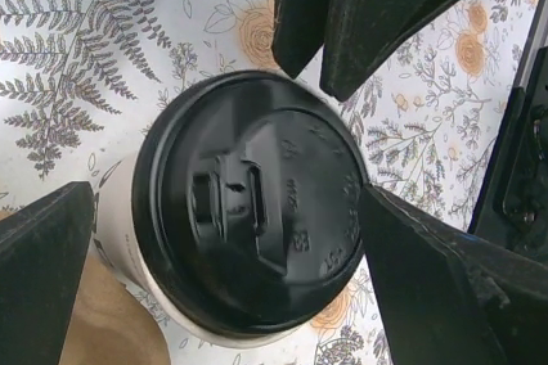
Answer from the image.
Lining my fingers up with the black lid takes a sideways move of 7 millimeters right.
In this image, the depth of the black lid is roughly 159 millimeters.
